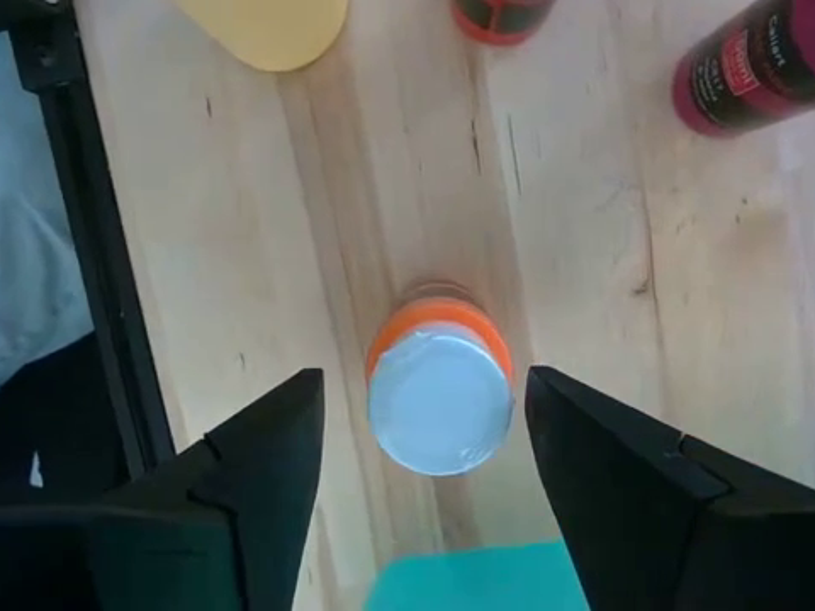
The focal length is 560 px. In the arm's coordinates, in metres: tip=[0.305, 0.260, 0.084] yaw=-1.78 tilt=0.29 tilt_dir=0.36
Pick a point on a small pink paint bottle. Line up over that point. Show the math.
Small pink paint bottle: at (802, 53)
Spot straight below the gripper: (439, 395)
Offset right in the picture ~ 0.078 m
Offset up in the picture ~ 0.072 m
Picture right, in the arm's axes = (cos(yaw), sin(yaw)) = (cos(-1.78), sin(-1.78)) = (-0.208, -0.978)
Picture up, in the arm's axes = (-sin(yaw), cos(yaw)) = (0.978, -0.208)
Move = offset right * picture right + offset up * picture up = 0.078 * (-0.208, -0.978) + 0.072 * (0.978, -0.208) = (0.054, -0.091) m
Goal = tip + move = (0.305, 0.260) + (0.054, -0.091) = (0.359, 0.169) m
Distance to move = sqrt(0.054**2 + (-0.091)**2) = 0.106 m
Already lined up (within 0.02 m)? 0.106 >= 0.02, so no
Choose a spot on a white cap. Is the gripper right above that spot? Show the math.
White cap: at (440, 384)
Spot straight below the gripper: (439, 395)
Offset right in the picture ~ 0.000 m
Offset up in the picture ~ 0.003 m
Picture right, in the arm's axes = (cos(yaw), sin(yaw)) = (cos(-1.78), sin(-1.78)) = (-0.208, -0.978)
Picture up, in the arm's axes = (-sin(yaw), cos(yaw)) = (0.978, -0.208)
Move = offset right * picture right + offset up * picture up = 0.000 * (-0.208, -0.978) + 0.003 * (0.978, -0.208) = (0.003, -0.001) m
Goal = tip + move = (0.305, 0.260) + (0.003, -0.001) = (0.308, 0.259) m
Distance to move = sqrt(0.003**2 + (-0.001)**2) = 0.003 m
Lined up (within 0.02 m)? 0.003 < 0.02, so yes
